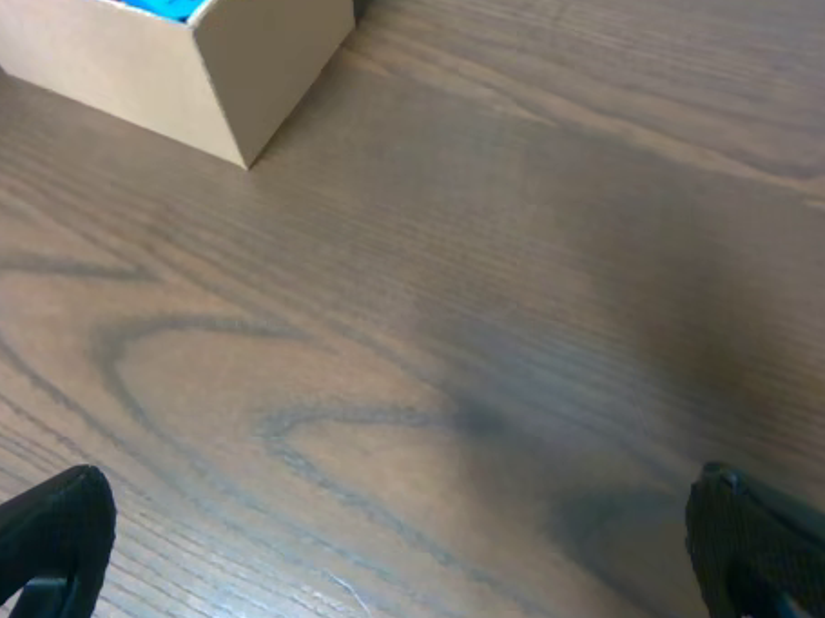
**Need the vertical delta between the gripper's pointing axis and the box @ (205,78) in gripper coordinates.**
2.0 in up

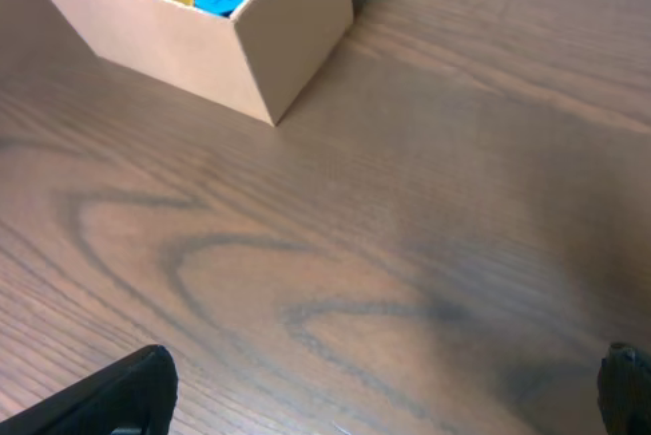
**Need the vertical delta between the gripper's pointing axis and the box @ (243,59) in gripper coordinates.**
2.0 in up

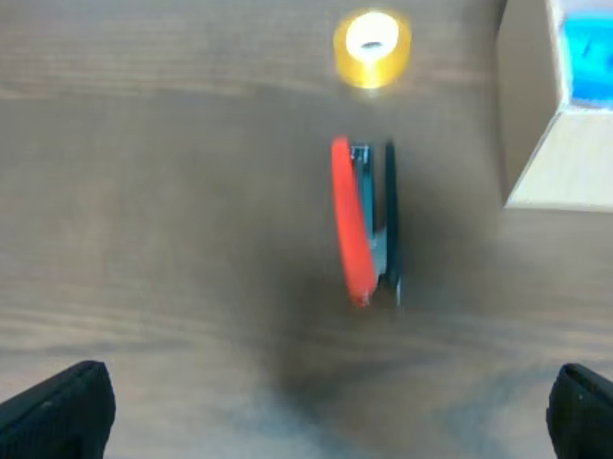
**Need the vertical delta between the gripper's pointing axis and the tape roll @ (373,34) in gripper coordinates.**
1.8 in up

